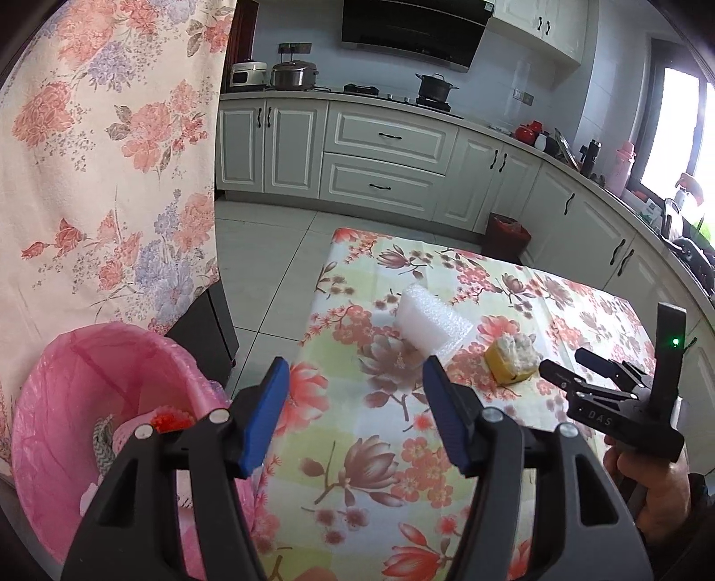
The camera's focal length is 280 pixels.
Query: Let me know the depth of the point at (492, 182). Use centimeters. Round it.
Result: 144 centimeters
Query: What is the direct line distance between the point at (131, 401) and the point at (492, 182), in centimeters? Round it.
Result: 183 centimeters
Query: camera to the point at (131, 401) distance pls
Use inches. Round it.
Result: 9 inches
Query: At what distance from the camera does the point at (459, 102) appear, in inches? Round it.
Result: 60 inches
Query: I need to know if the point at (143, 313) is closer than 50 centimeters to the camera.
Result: yes
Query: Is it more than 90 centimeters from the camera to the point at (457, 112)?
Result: yes
